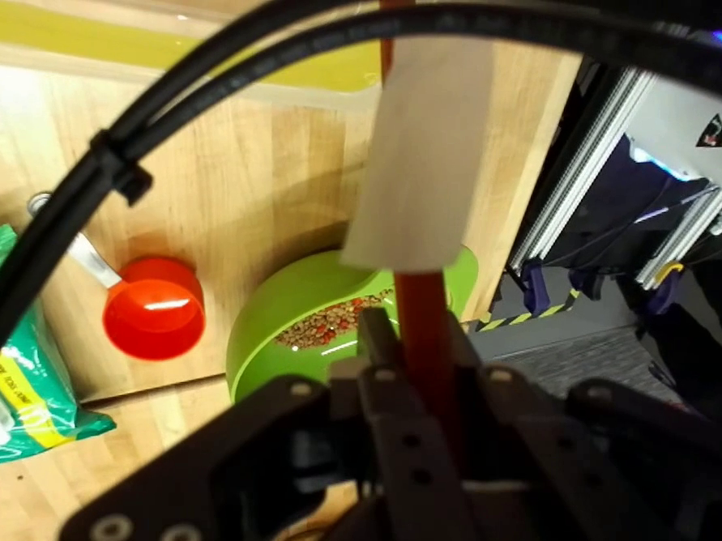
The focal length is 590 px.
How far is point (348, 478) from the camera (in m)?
0.13
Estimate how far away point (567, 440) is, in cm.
9.8
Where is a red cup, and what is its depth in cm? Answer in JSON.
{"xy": [155, 302], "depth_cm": 44.5}
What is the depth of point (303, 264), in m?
0.44
